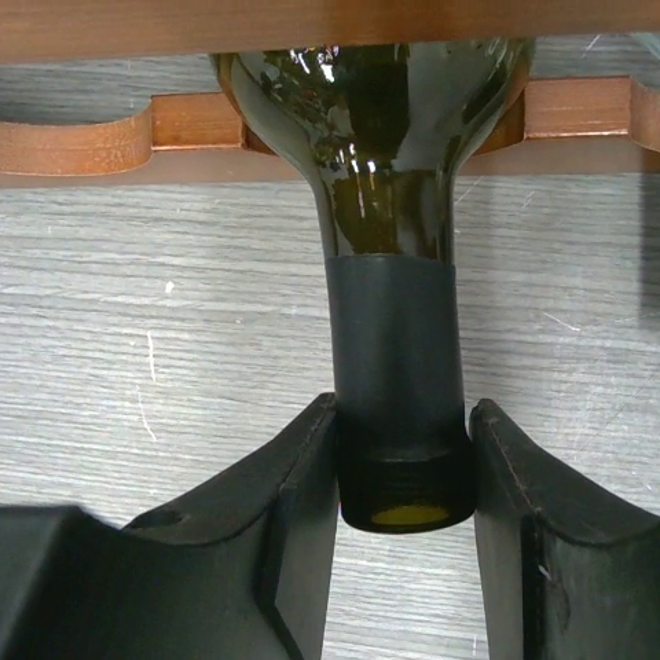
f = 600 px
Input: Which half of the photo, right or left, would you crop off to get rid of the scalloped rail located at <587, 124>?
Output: right
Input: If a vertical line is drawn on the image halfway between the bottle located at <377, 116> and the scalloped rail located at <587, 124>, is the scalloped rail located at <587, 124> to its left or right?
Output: right
